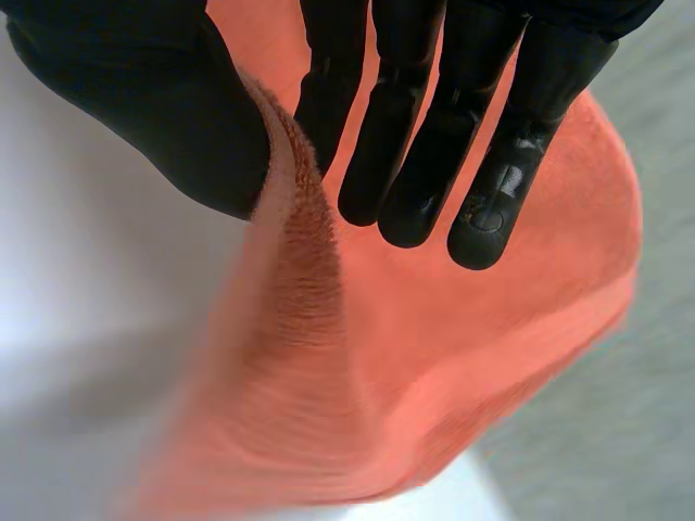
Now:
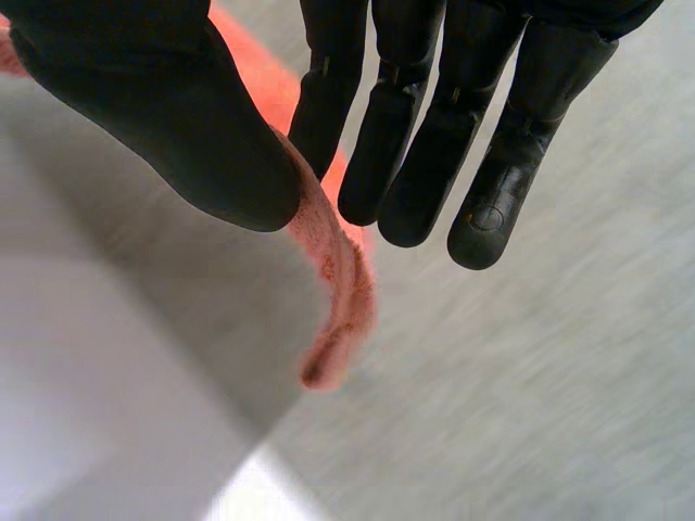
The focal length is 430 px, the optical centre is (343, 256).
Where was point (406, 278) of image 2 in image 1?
[641, 256]
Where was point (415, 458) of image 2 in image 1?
[607, 452]
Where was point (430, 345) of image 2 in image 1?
[656, 336]
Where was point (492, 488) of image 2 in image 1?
out of view
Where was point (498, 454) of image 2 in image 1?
out of view
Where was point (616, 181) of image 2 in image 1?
out of view
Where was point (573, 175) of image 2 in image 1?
out of view
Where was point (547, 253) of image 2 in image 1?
out of view
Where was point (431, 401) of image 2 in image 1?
[642, 397]
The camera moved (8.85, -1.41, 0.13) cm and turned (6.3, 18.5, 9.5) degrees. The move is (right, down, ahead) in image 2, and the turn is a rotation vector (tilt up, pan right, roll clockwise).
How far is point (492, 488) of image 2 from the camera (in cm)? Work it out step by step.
In image 1: out of view, so can't triangulate
Depth by eye ≈ 54.7 cm
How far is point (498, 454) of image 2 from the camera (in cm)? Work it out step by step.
In image 1: out of view, so can't triangulate
Depth by eye ≈ 54.8 cm
